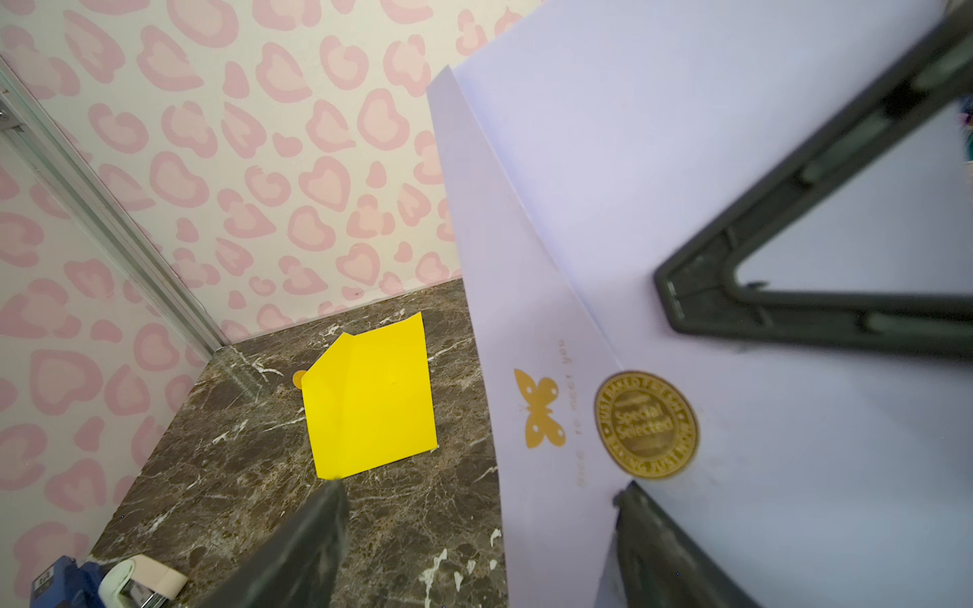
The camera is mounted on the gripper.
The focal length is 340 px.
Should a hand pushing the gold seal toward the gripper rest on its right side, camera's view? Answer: yes
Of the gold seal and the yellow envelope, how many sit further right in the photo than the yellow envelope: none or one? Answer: one
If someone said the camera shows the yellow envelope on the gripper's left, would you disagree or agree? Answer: agree
